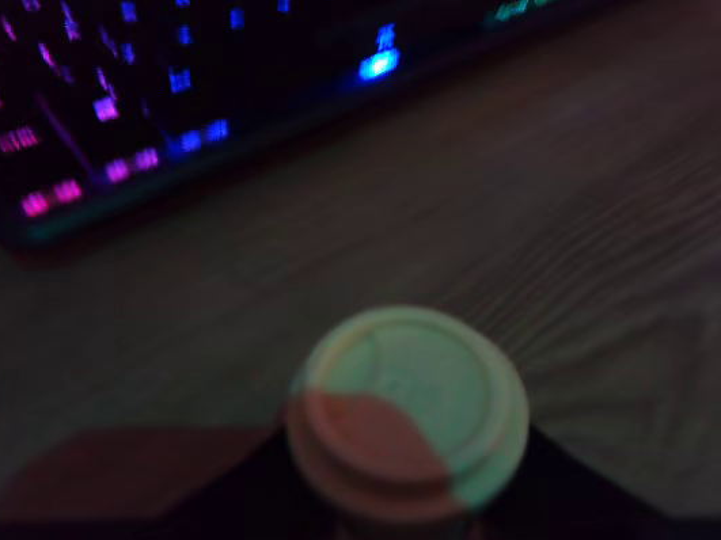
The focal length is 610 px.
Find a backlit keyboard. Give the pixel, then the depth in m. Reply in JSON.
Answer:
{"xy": [185, 71], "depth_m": 0.195}

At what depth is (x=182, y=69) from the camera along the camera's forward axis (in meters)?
0.20

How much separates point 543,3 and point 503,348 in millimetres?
160

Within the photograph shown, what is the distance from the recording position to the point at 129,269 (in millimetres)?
191

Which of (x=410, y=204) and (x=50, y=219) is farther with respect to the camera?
(x=410, y=204)

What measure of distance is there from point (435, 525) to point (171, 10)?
7.39 inches

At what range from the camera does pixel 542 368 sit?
17.8cm

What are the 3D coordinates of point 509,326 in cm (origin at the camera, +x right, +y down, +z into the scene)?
(4.6, 1.7, 18.6)

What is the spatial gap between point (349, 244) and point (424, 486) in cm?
12.8

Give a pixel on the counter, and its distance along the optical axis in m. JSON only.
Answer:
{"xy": [621, 246], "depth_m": 0.208}

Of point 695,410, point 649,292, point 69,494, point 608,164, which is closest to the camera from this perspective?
point 69,494

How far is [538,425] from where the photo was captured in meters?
0.17

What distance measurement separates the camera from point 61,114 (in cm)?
18.0

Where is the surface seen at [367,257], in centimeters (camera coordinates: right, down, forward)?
(0.2, -0.4, 19.9)

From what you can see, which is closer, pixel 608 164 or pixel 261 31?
pixel 261 31

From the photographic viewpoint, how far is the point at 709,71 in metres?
0.28

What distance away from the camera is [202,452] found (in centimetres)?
15.8

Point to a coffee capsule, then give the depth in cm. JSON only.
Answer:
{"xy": [406, 411], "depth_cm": 8.7}

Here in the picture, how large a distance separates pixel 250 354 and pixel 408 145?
105mm

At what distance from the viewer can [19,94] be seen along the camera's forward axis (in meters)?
0.18
